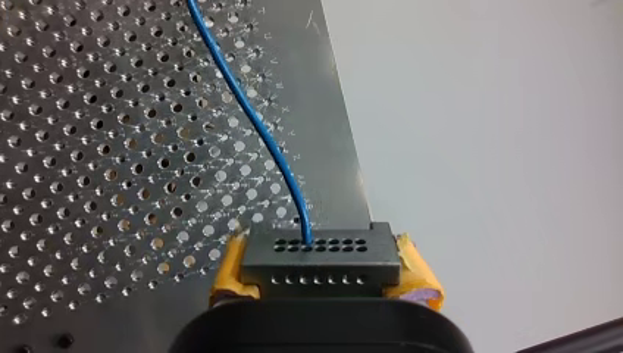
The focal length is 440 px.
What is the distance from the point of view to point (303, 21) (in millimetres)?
361

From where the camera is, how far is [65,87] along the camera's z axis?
1.101ft

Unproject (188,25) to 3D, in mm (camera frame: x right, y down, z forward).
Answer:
(-97, -127, 347)

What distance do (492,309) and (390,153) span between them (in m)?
0.179

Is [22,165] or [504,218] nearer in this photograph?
[22,165]

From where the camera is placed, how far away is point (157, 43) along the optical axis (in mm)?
344

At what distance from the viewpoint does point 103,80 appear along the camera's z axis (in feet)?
1.114

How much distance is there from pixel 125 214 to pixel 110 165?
0.039m

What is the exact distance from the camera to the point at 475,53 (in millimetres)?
401

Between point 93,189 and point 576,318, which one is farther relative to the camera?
point 576,318

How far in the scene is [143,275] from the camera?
1.137 feet

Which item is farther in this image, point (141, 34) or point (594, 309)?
point (594, 309)

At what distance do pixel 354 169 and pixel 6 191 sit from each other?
26.7 centimetres

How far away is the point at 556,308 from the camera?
0.433 metres

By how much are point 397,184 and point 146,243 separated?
21.7cm

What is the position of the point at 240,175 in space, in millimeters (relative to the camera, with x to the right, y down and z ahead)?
(-59, -11, 355)

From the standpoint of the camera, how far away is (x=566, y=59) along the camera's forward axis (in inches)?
16.34

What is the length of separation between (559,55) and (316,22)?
23.2cm

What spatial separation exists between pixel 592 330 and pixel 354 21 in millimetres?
382

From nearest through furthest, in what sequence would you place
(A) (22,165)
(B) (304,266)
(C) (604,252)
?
(B) (304,266), (A) (22,165), (C) (604,252)

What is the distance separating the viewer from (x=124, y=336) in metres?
0.344

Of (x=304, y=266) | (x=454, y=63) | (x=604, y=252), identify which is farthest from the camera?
(x=604, y=252)

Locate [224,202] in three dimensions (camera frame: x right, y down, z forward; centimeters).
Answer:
(-7.1, 1.1, 35.3)
